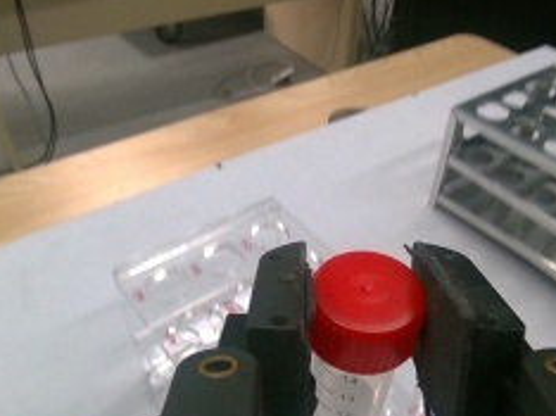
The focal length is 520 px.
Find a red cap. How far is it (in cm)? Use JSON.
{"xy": [367, 288], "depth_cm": 9.0}
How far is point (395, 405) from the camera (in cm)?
16.7
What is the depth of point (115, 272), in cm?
20.0
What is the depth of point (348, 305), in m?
0.086
